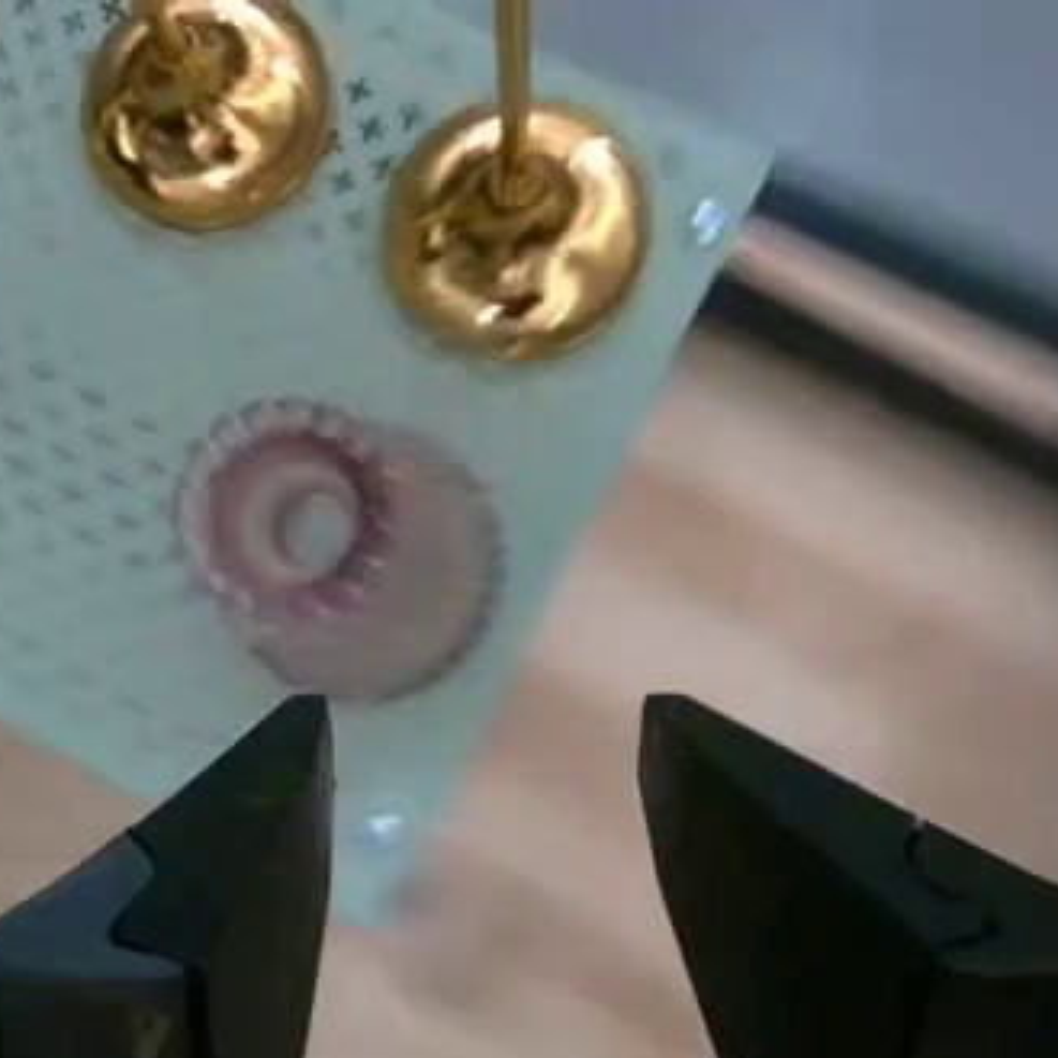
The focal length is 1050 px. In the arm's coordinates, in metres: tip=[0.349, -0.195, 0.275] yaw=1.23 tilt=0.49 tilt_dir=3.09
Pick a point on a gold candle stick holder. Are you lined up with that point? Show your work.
Gold candle stick holder: pixel (519, 207)
Where the gripper would land: (556, 711)
Gap right in the picture ≈ -0.005 m
Gap up in the picture ≈ 0.120 m
Picture right, in the arm's axes = (cos(yaw), sin(yaw)) = (cos(1.23), sin(1.23)) = (0.334, 0.942)
Picture up, in the arm's axes = (-sin(yaw), cos(yaw)) = (-0.942, 0.334)
Move = gap right · picture right + gap up · picture up = -0.005 · (0.334, 0.942) + 0.120 · (-0.942, 0.334) = (-0.115, 0.035) m
Goal = tip + move = (0.349, -0.195) + (-0.115, 0.035) = (0.234, -0.160) m
Length of the move = √((-0.115)² + 0.035²) = 0.120 m
Lined up (within 0.02 m)? 0.120 ≥ 0.02, so no
